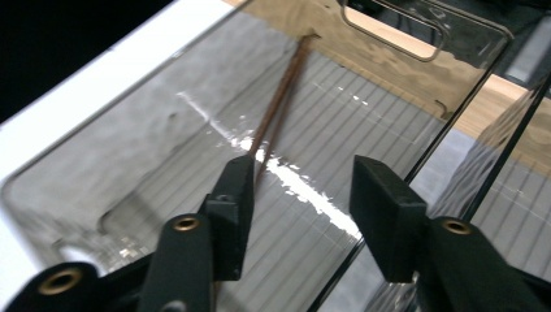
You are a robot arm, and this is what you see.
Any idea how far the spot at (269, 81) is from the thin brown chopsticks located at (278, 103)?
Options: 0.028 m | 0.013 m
0.028 m
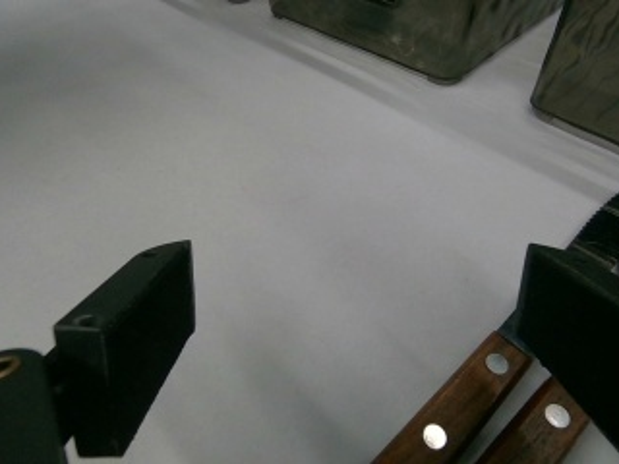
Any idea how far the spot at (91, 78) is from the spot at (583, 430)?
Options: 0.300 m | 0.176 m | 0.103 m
0.300 m
